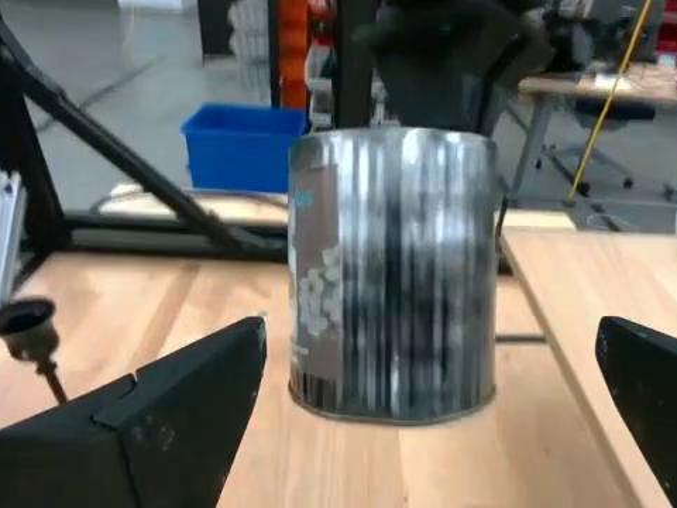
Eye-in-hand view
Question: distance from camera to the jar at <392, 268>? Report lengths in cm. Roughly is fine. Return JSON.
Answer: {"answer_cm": 13}

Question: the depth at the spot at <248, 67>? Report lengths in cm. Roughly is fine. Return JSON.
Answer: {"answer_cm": 263}

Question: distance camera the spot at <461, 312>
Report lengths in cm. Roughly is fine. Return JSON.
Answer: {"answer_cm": 14}

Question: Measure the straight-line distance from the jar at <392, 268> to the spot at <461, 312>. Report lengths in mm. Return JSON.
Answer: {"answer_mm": 27}

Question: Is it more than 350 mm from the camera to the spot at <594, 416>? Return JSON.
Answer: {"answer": false}

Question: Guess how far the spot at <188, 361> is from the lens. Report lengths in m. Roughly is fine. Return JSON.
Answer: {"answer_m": 0.08}

